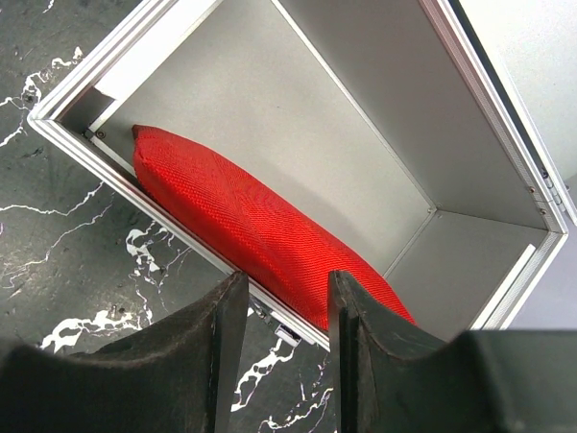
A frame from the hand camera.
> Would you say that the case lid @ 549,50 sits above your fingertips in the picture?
Yes.
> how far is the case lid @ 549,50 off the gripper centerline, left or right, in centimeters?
Right 15.0 centimeters.
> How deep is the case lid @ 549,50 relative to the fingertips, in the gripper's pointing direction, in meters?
0.135 meters.
